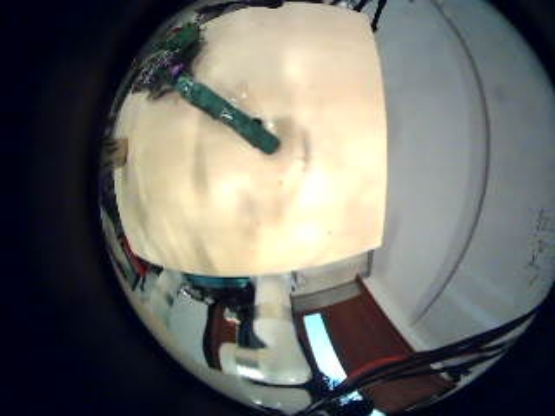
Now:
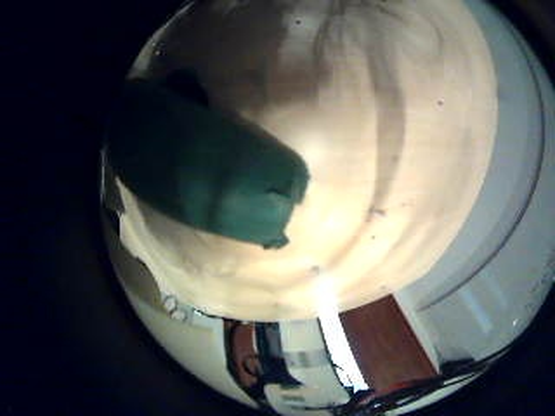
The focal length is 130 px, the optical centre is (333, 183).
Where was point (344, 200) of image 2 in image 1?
[291, 155]
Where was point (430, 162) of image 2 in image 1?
[320, 146]
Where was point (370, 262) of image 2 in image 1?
[307, 190]
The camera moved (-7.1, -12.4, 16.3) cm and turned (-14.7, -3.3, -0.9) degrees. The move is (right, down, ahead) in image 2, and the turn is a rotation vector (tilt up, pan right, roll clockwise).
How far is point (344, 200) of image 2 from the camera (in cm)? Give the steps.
Same point in image 1: (291, 155)
Lens distortion: small
Corrected for the turn = (291, 155) rotated by (14.7, 3.3, 0.9) degrees = (296, 117)
Disparity in y = 117 - 200 = -83 px
Pixels from centre = 117 - 183 = -66 px
Depth = (focal length × move down - pixels from centre × move ahead) / disparity = (130 × (-12.4) - (-66) × 16.3) / (-83) = (-1612 - (-1075.8)) / (-83) = -536.2 / (-83) = 6.5 cm
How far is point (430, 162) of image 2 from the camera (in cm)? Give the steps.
Same point in image 1: (320, 146)
Lens distortion: too large to triangulate
Depth ≈ 6.8 cm
